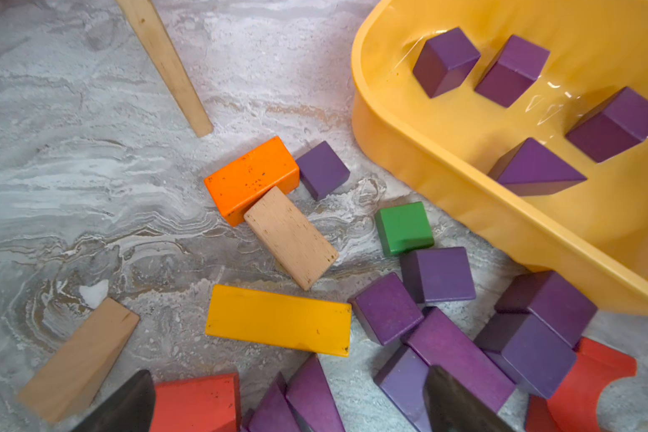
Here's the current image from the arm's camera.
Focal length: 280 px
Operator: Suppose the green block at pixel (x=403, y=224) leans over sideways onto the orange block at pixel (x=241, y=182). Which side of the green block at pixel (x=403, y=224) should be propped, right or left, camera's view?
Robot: Left
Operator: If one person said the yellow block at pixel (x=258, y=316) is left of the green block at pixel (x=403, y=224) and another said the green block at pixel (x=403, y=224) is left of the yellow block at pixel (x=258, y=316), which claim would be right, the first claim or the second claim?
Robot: The first claim
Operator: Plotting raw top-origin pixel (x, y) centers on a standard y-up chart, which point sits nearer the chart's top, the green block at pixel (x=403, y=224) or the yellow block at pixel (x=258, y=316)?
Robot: The yellow block
